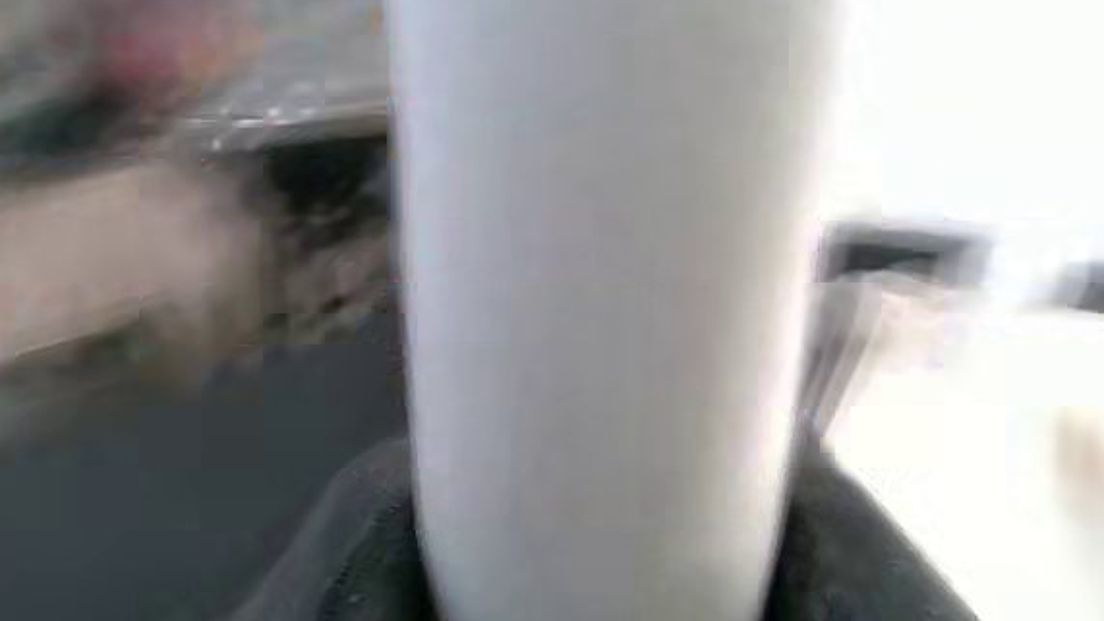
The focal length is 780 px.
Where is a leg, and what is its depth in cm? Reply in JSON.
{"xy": [598, 356], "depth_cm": 5.5}
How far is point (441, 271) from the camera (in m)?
0.06
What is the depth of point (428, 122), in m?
0.06
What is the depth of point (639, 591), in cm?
6.0
